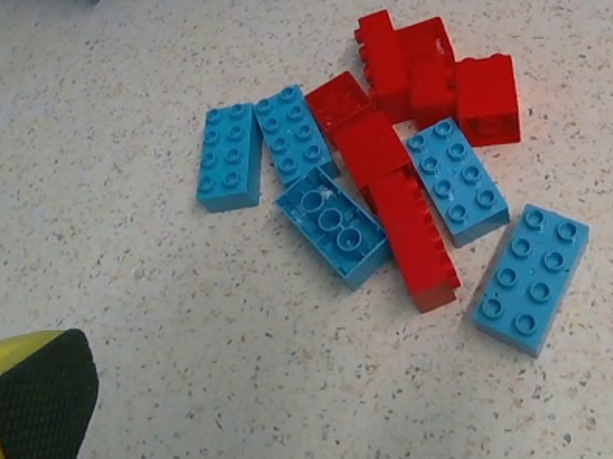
Hand placement for shoving the light blue brick seen at (297, 144) away from the gripper: left or right side of it, from the camera's view?
=> right
Pulling a blind down over this picture from the top, which disappears first: the light blue brick seen at (297, 144) or the blue lego seen at (534, 269)?
=> the light blue brick
After mirroring the image left-to-right, on which side of the gripper, left or right, would the light blue brick seen at (297, 144) sit?
=> right
